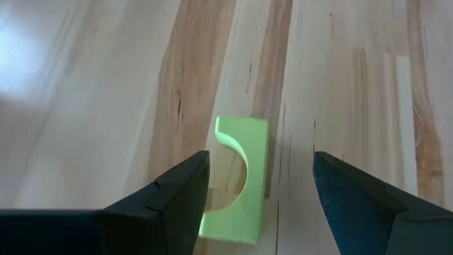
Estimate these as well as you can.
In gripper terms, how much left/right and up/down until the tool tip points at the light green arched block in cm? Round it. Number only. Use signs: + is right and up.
-2, -3
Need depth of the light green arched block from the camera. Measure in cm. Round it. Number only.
11
